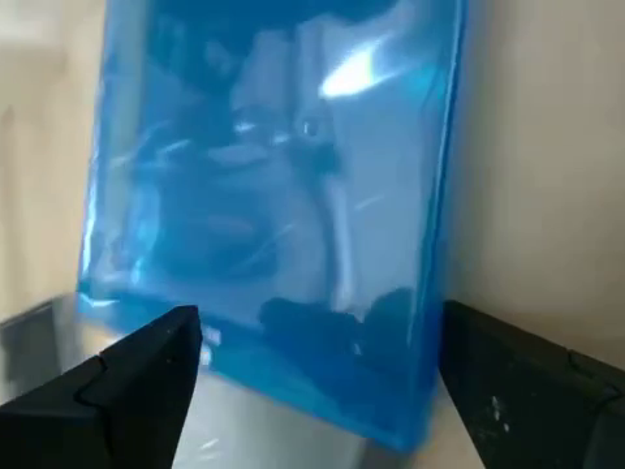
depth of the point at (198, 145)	6.0 in
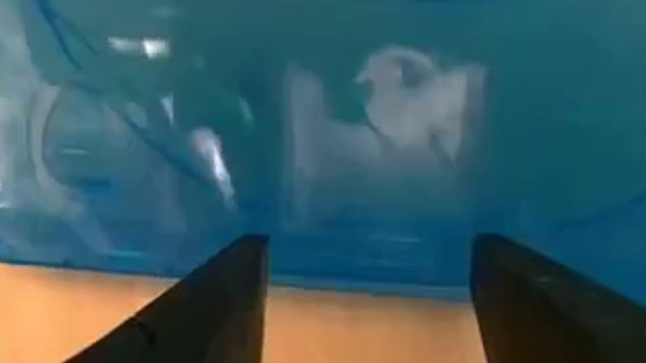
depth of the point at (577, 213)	4.0 in
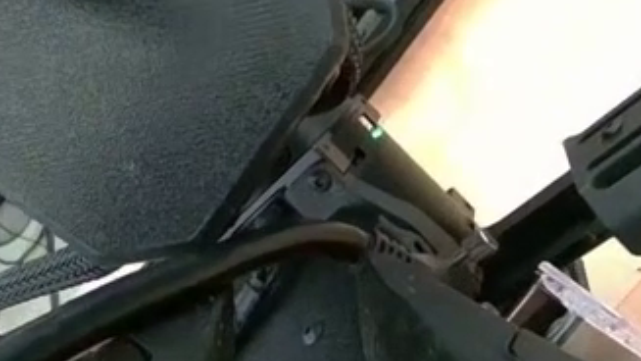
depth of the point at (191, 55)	3.7 in
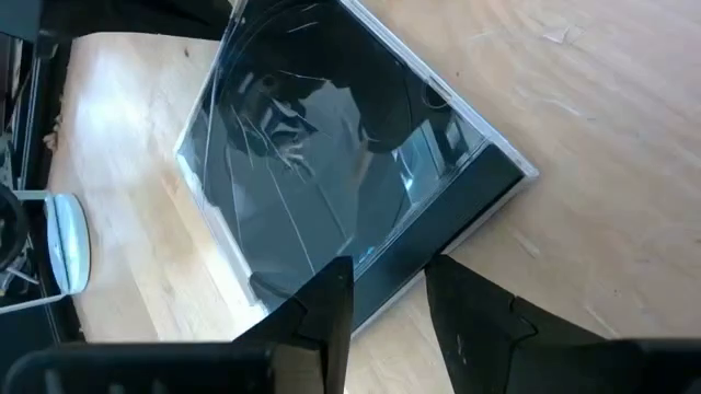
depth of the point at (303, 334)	2.4 in
